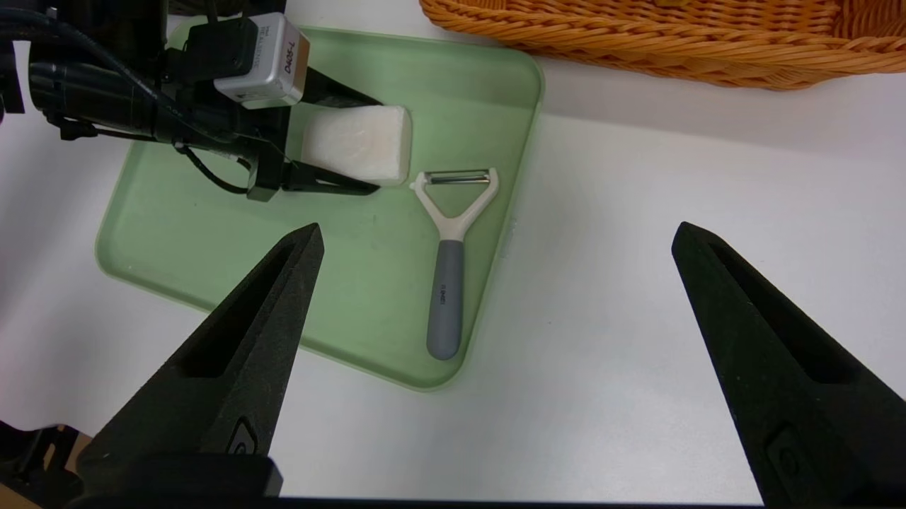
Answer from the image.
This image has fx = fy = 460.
Input: Give me the longest visible dimension of the white block at [357, 142].
Output: 89 mm
Input: Tell me how wide the white block at [357, 142] is.
Output: 57 mm
Input: How distant is the white block at [357, 142] from the green tray at [187, 235]?
Output: 194 mm
Input: how far away is the white block at [357, 142] from the camera in this shot
Output: 356 mm
Input: In this image, which is closer: the green tray at [187, 235] or the peeler at [444, 315]?
Output: The peeler
